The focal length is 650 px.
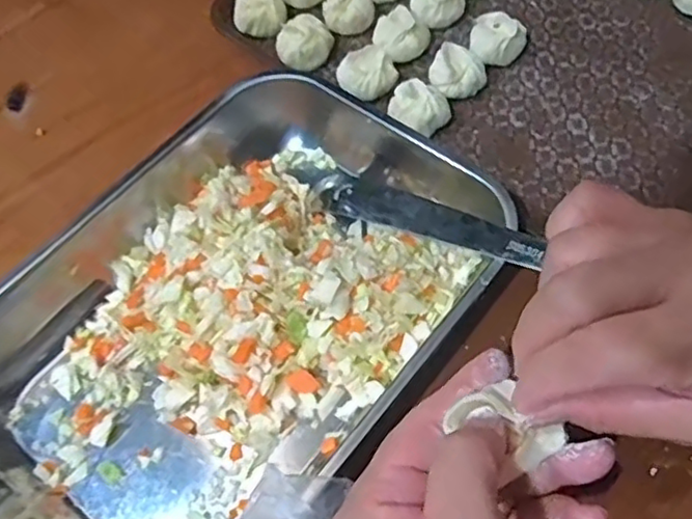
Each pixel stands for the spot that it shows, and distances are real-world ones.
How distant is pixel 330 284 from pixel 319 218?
6.9 centimetres

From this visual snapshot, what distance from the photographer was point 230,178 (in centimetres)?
36.9

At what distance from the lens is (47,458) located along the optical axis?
0.330 meters

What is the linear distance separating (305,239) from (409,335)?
3.09 inches

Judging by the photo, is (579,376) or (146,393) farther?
(146,393)

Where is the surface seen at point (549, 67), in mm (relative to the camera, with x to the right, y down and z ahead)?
(125, -118, 381)

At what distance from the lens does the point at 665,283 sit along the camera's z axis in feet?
0.588

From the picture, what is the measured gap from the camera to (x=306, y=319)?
31.6cm

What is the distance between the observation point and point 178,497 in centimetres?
30.7

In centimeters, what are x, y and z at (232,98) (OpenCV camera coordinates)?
(-6.0, -8.8, 37.1)

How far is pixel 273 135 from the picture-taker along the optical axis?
38.1 cm

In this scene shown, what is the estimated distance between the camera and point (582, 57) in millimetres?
381

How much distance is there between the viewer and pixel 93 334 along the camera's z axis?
1.160 ft

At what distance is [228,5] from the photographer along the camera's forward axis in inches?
17.43

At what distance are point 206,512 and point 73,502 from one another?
0.199 ft

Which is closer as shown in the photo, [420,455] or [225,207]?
[420,455]

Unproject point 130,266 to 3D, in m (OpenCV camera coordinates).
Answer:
(-0.109, 0.004, 0.361)

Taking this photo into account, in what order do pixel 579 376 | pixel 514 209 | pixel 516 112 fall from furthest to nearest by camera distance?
pixel 516 112
pixel 514 209
pixel 579 376

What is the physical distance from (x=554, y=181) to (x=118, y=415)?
0.251 metres

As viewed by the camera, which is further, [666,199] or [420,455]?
[666,199]

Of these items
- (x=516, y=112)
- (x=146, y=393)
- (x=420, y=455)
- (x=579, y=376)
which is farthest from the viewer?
(x=516, y=112)

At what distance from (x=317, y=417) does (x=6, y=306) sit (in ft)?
0.540

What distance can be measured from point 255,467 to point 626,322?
19.2 cm
